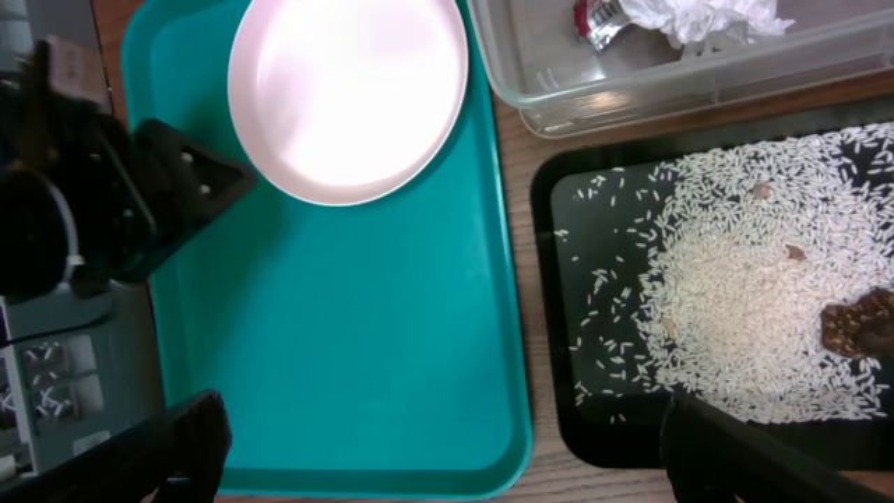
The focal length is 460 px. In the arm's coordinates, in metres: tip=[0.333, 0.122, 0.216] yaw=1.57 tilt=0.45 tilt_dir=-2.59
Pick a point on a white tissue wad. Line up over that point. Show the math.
White tissue wad: at (706, 25)
Spot straight below the gripper: (524, 287)
Offset right in the image ≈ 0.091 m
Offset up in the image ≈ 0.141 m
Image right, in the arm's axes = (cos(yaw), sin(yaw)) = (cos(1.57), sin(1.57)) = (0.001, 1.000)
Image up, in the arm's axes = (-sin(yaw), cos(yaw)) = (-1.000, 0.001)
Move = offset right × image right + offset up × image up = 0.091 × (0.001, 1.000) + 0.141 × (-1.000, 0.001) = (-0.141, 0.091) m
Goal = tip + move = (0.333, 0.122) + (-0.141, 0.091) = (0.192, 0.213) m
Length of the move = √((-0.141)² + 0.091²) = 0.168 m
Already lined up (within 0.02 m)? 0.168 ≥ 0.02, so no
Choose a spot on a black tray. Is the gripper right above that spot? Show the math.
Black tray: at (848, 445)
Spot straight below the gripper: (524, 287)
Offset right in the image ≈ 0.187 m
Offset up in the image ≈ -0.083 m
Image right, in the arm's axes = (cos(yaw), sin(yaw)) = (cos(1.57), sin(1.57)) = (0.001, 1.000)
Image up, in the arm's axes = (-sin(yaw), cos(yaw)) = (-1.000, 0.001)
Move = offset right × image right + offset up × image up = 0.187 × (0.001, 1.000) + (-0.083) × (-1.000, 0.001) = (0.083, 0.187) m
Goal = tip + move = (0.333, 0.122) + (0.083, 0.187) = (0.416, 0.309) m
Length of the move = √(0.083² + 0.187²) = 0.205 m
Lined up (within 0.02 m)? 0.205 ≥ 0.02, so no
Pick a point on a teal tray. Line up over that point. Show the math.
Teal tray: at (337, 309)
Spot straight below the gripper: (524, 287)
Offset right in the image ≈ -0.142 m
Offset up in the image ≈ -0.023 m
Image right, in the arm's axes = (cos(yaw), sin(yaw)) = (cos(1.57), sin(1.57)) = (0.001, 1.000)
Image up, in the arm's axes = (-sin(yaw), cos(yaw)) = (-1.000, 0.001)
Move = offset right × image right + offset up × image up = -0.142 × (0.001, 1.000) + (-0.023) × (-1.000, 0.001) = (0.023, -0.142) m
Goal = tip + move = (0.333, 0.122) + (0.023, -0.142) = (0.356, -0.020) m
Length of the move = √(0.023² + (-0.142)²) = 0.144 m
Already lined up (within 0.02 m)? 0.144 ≥ 0.02, so no
